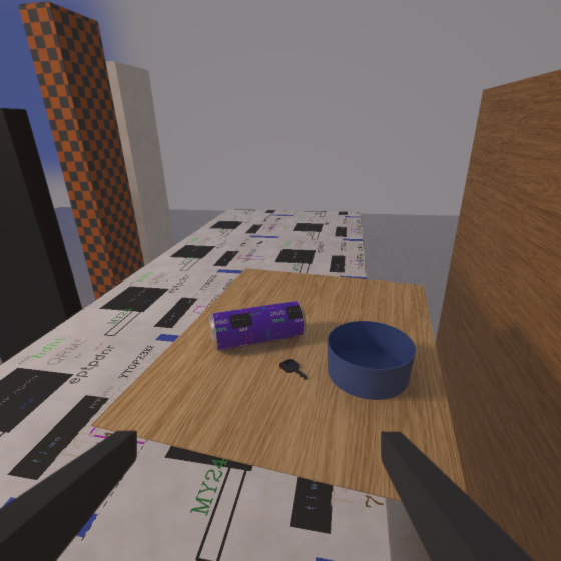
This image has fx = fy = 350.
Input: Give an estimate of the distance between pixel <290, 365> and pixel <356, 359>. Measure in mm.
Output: 91
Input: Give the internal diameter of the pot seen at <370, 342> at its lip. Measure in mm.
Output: 103
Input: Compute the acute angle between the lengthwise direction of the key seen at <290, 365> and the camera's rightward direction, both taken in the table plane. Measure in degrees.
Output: 52
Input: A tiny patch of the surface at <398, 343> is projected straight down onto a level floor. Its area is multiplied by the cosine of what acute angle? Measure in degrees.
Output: 87
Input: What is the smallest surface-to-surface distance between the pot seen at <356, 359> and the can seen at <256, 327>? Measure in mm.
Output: 52
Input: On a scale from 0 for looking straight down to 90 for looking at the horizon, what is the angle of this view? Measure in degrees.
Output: 66
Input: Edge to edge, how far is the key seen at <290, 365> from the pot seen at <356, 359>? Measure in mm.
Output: 28
